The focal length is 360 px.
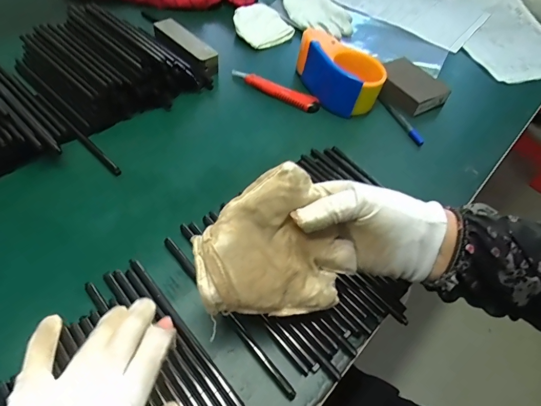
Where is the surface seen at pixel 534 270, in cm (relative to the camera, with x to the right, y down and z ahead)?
(19.5, 5.0, 26.5)

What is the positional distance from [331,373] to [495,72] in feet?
1.977

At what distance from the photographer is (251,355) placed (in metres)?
0.291

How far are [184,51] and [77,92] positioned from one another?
0.162 meters

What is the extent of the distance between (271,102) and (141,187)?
0.716ft

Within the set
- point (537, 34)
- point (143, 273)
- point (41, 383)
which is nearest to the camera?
point (41, 383)

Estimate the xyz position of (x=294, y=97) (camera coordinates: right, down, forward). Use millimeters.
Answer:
(33, -145, 493)

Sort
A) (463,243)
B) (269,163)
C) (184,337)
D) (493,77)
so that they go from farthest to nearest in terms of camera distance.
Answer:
(493,77), (269,163), (184,337), (463,243)

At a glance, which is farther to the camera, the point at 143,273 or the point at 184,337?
the point at 143,273

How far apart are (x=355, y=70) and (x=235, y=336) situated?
391 mm

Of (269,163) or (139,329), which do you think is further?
(269,163)

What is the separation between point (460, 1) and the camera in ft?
2.664

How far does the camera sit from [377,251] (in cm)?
25.8

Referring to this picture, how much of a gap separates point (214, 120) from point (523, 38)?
647mm

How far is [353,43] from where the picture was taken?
635 mm

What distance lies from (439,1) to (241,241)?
0.871 m

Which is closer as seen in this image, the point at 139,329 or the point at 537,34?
the point at 139,329

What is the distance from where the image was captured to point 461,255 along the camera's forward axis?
0.849 ft

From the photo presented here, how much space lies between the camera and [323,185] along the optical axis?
0.907 ft

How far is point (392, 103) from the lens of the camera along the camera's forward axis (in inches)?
20.20

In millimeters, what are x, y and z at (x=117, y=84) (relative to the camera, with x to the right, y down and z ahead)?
(-184, -142, 431)

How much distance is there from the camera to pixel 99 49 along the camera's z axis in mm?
465

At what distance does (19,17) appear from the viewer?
6.859ft
